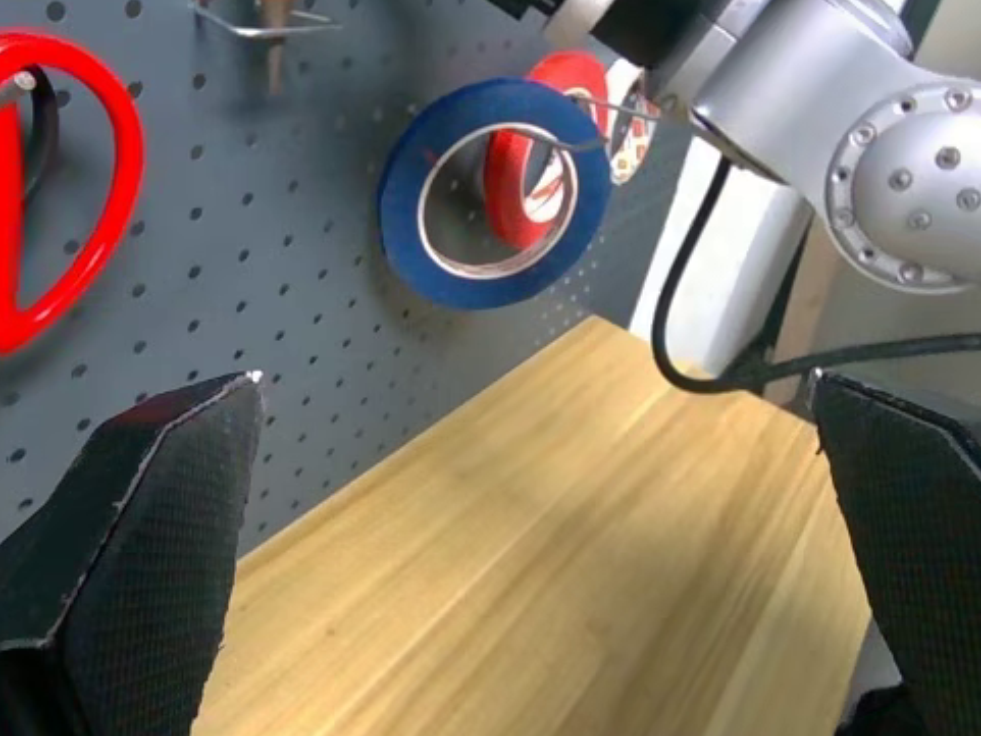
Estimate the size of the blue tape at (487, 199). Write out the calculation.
Physical size ≈ 11.8 cm
Endpoints: (416, 288), (568, 99)
Size in pixels = √((568 − 416)² + (288 − 99)²) = 243 px
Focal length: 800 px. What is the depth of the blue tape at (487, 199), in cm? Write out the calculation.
Depth = focal length × physical size ÷ size in pixels = 800 × 11.8 ÷ 243 = 38.8 cm
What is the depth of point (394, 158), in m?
0.352
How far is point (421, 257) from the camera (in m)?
0.391
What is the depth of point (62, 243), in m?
0.254
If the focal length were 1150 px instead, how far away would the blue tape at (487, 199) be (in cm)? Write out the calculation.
Depth = focal length × physical size ÷ size in pixels = 1150 × 11.8 ÷ 243 = 55.8 cm
